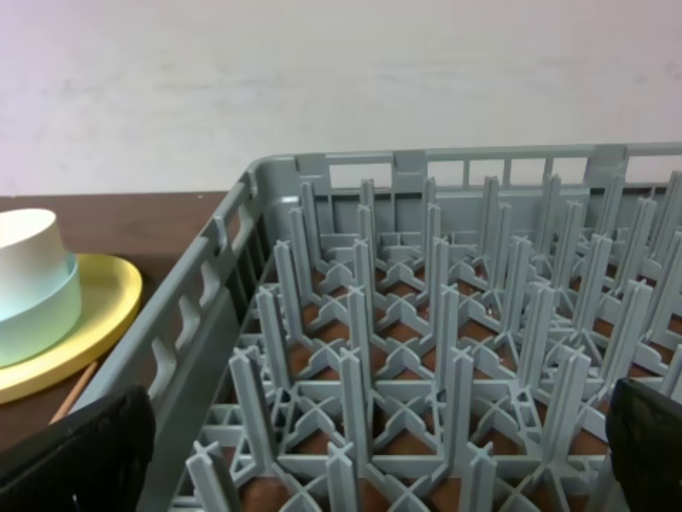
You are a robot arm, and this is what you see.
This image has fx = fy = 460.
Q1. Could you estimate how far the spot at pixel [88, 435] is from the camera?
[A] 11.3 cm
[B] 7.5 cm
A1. B

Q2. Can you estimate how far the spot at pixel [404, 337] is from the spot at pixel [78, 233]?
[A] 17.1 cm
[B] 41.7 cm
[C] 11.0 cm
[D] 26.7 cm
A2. B

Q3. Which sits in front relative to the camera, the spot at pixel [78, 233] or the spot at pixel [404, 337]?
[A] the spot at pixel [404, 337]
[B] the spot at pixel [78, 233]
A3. A

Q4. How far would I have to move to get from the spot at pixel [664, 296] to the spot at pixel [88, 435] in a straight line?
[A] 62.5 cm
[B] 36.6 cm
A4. B

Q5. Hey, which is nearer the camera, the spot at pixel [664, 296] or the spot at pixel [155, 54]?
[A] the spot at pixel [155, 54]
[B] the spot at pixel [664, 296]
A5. B

